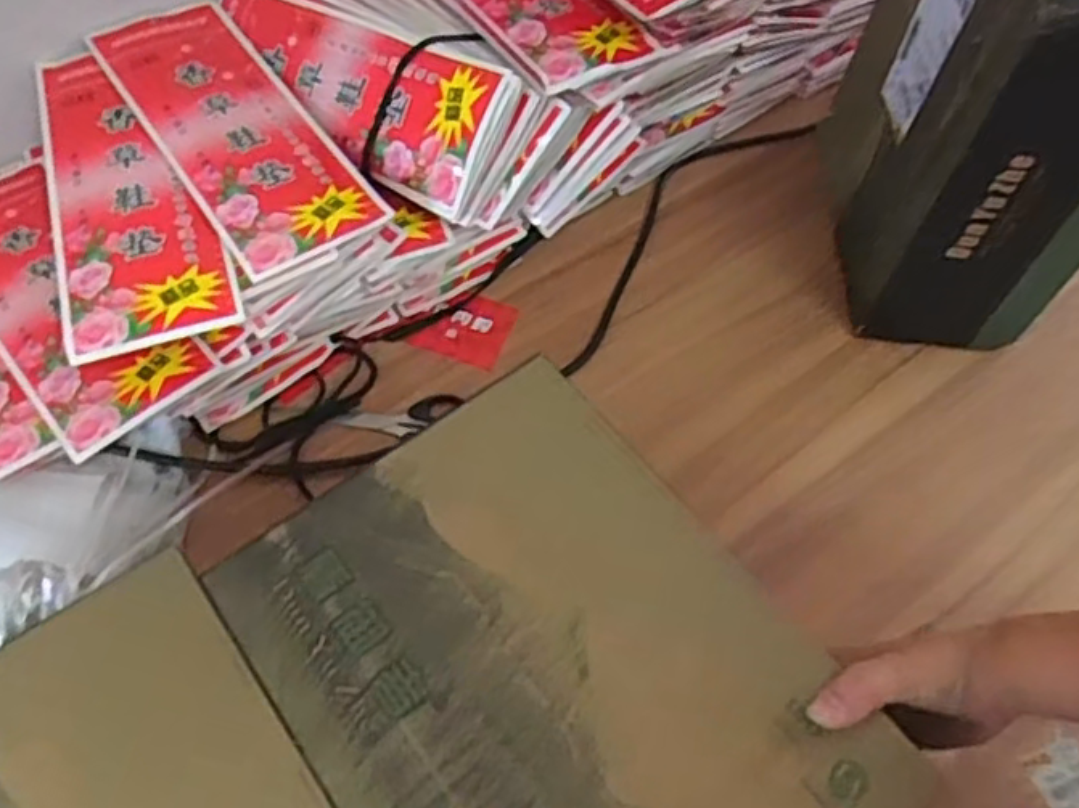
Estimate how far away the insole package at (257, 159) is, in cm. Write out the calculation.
Opposite edges: (158, 14), (324, 252)
Real span ≈ 22.8 cm
Apparent span = √((324 - 158)² + (252 - 14)²) = 290 px
Focal length ≈ 950 px
Distance = focal length · real span / apparent span = 950 · 22.8 / 290 = 74.7 cm
